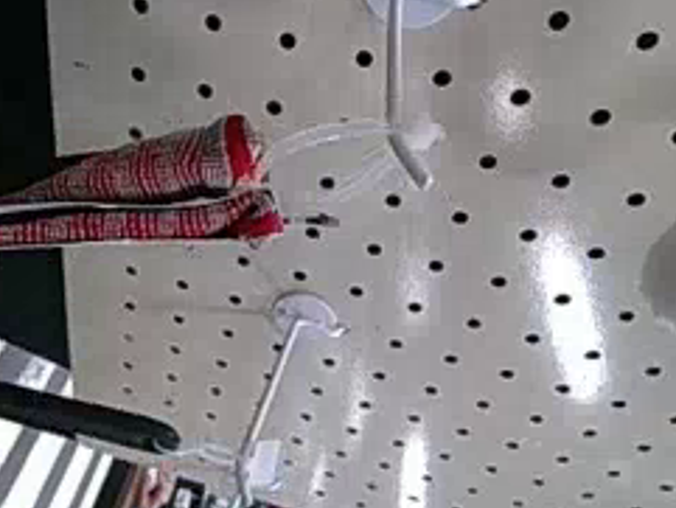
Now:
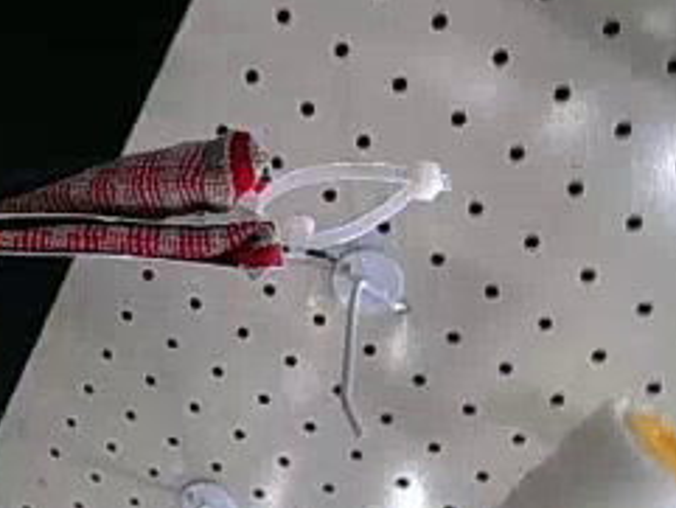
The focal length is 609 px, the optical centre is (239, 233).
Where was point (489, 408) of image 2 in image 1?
[630, 106]
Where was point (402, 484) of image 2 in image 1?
[528, 236]
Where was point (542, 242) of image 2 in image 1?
out of view
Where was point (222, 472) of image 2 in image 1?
[308, 280]
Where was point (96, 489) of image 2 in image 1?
[184, 330]
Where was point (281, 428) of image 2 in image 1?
[359, 211]
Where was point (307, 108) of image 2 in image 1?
out of view
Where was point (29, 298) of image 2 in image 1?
[37, 152]
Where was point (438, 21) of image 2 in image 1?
out of view
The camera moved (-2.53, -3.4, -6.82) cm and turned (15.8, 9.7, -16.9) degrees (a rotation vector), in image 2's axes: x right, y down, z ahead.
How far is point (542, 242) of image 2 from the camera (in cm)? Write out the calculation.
Match in image 1: out of view, so can't triangulate
Estimated depth: about 26.6 cm
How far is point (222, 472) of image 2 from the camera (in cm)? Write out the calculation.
Match in image 1: (308, 280)
Lens distortion: small
Corrected for the turn = (308, 280) rotated by (-15.8, -9.7, 16.9) degrees = (163, 459)
Shift in x = 163 - 222 = -59 px
Pixels from centre = 163 - 239 = -76 px
Depth = (focal length * move right - pixels from centre * move ahead) / shift = (609 * (-2.53) - (-76) * (-6.82)) / (-59) = (-1540.77 - 518.32) / (-59) = -2059.09 / (-59) = 34.9 cm
